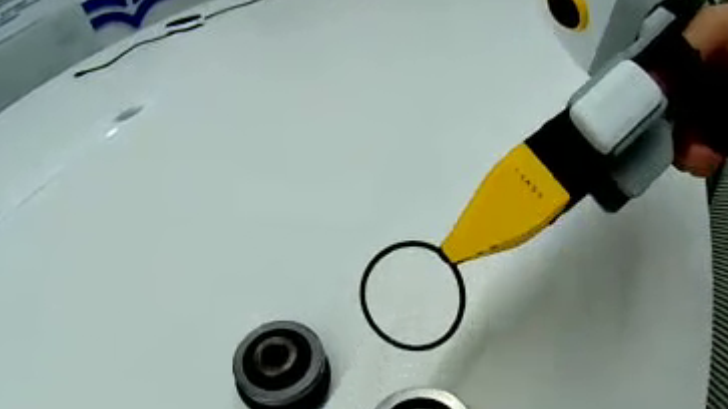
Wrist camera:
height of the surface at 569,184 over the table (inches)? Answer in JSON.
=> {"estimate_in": 3.5}
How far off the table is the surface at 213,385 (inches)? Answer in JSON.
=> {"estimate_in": 0.0}
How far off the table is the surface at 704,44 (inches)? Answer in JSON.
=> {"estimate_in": 5.3}
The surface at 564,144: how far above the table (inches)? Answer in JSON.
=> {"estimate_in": 3.9}
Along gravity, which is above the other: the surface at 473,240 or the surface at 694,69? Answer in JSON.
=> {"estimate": "surface at 694,69"}
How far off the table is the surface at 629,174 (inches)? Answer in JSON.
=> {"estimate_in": 3.6}
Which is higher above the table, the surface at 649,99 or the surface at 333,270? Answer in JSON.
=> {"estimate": "surface at 649,99"}
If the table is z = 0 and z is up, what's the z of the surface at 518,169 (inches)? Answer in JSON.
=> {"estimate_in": 3.6}
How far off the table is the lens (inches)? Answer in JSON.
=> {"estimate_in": 6.9}
